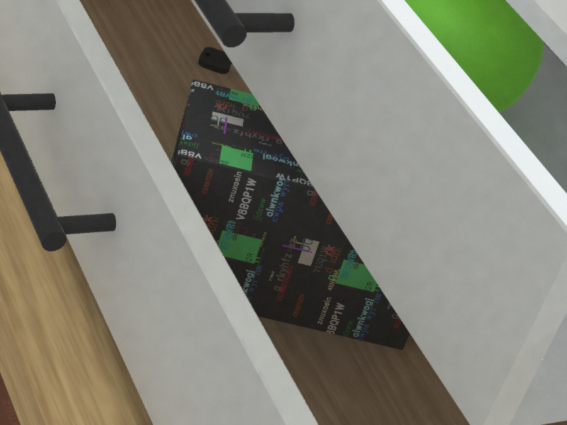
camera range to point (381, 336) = 68 centimetres
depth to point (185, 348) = 57 centimetres
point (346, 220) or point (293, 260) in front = point (346, 220)
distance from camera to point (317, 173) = 59 centimetres
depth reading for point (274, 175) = 63 centimetres
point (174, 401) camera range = 58 centimetres
